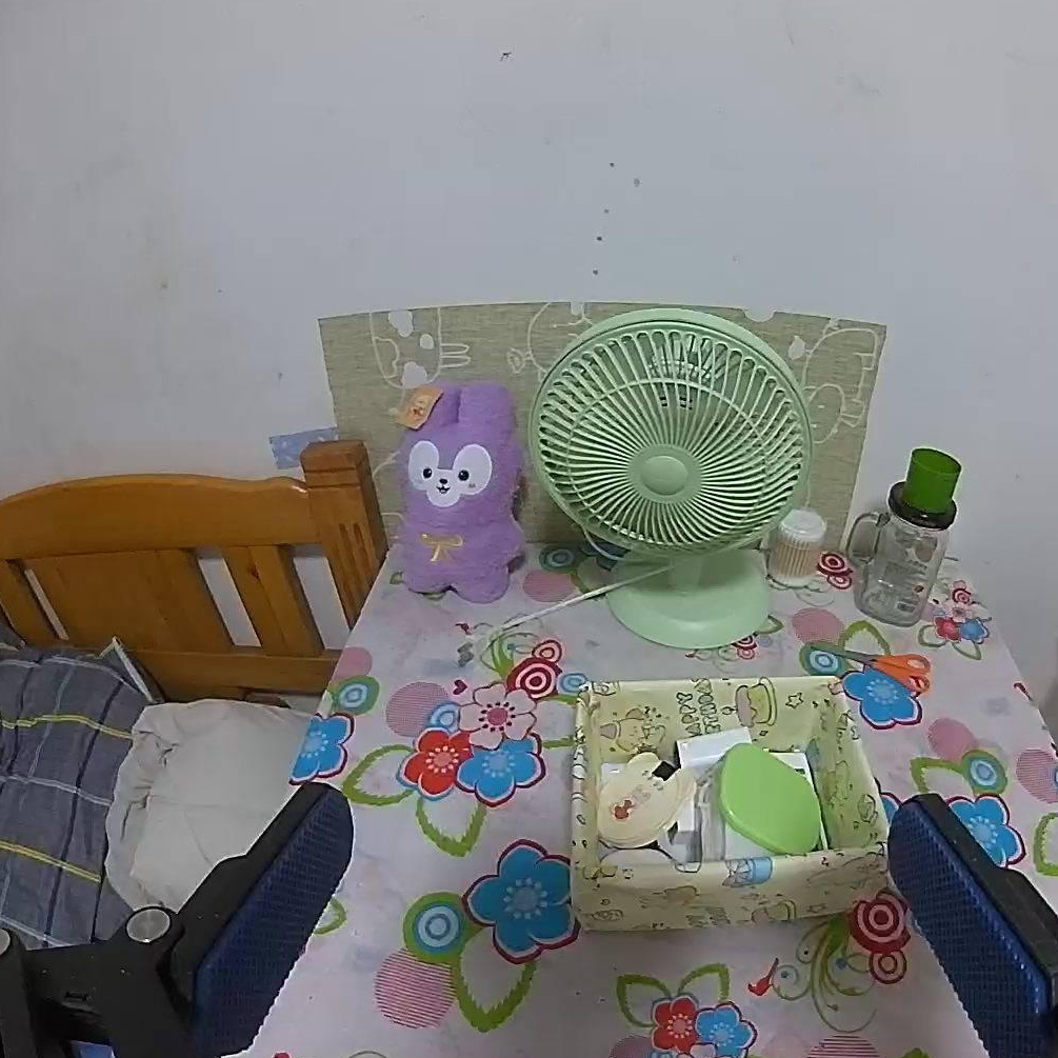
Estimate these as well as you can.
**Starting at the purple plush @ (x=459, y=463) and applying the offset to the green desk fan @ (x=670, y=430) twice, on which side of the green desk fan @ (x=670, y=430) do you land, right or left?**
right

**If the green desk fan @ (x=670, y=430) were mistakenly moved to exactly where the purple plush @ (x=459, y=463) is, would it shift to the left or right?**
left

